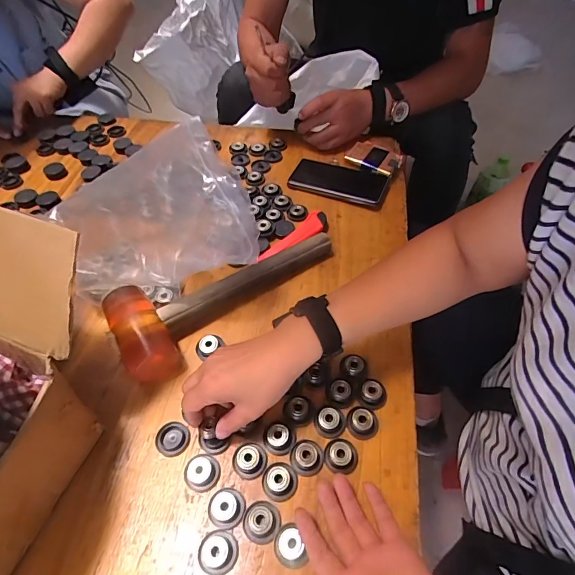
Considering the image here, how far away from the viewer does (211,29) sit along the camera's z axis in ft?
3.468

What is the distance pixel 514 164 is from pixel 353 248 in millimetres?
988

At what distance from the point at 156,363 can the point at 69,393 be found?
0.286 ft

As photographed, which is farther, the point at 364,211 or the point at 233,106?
the point at 233,106

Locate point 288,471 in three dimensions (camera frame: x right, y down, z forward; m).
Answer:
(0.002, 0.178, 0.401)

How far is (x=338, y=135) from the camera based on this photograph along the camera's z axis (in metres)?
0.734

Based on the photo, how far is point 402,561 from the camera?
1.140 feet

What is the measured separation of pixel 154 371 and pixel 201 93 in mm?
866

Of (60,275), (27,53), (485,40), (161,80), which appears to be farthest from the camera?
(161,80)

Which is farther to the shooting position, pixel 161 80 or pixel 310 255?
pixel 161 80

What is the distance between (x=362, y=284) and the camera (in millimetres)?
395

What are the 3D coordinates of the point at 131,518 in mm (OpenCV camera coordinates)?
(-144, 214, 393)

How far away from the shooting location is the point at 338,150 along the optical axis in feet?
2.471

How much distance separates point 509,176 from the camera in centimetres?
126.6

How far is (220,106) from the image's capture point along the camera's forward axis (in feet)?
3.413

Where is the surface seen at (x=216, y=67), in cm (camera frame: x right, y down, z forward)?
(-18.9, -59.4, 108.0)

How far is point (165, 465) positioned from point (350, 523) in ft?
0.617

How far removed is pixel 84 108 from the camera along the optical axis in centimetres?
94.8

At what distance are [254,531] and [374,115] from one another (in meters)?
0.687

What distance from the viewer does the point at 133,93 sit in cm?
135.3

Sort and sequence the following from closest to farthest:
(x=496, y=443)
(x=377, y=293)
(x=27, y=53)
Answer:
1. (x=377, y=293)
2. (x=496, y=443)
3. (x=27, y=53)

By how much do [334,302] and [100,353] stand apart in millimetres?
295

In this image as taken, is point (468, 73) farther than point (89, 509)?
Yes
